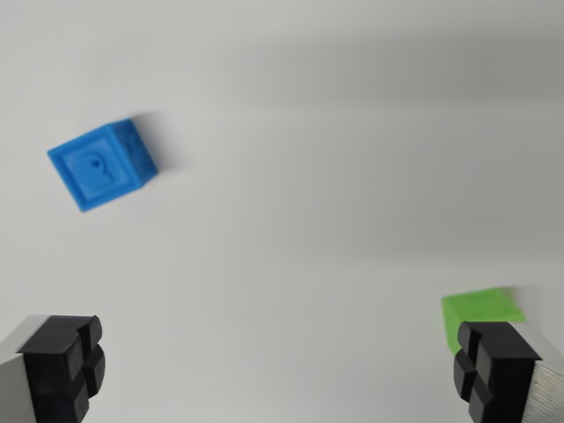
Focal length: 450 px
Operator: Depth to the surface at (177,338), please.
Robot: Somewhere near 0.447 metres.
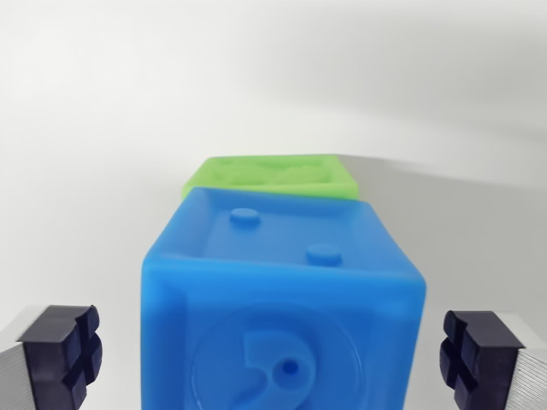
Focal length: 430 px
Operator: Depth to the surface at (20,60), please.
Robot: Somewhere near 0.164 metres.
